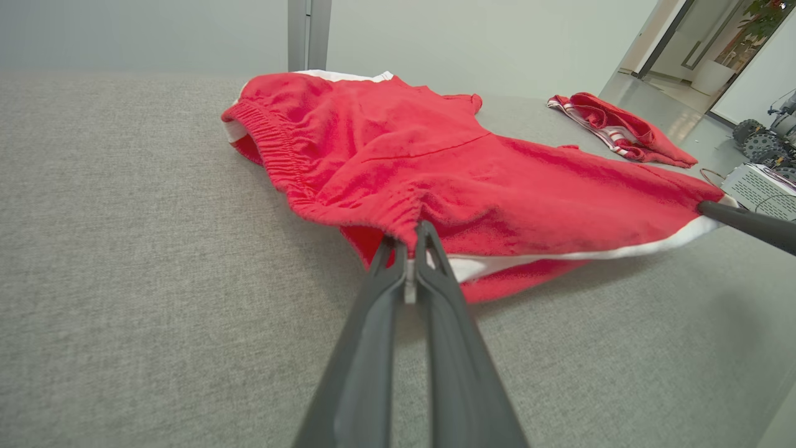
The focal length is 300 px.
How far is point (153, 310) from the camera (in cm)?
12.9
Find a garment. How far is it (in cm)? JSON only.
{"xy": [634, 139], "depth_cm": 40.5}
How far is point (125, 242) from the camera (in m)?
0.147
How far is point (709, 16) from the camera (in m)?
3.236
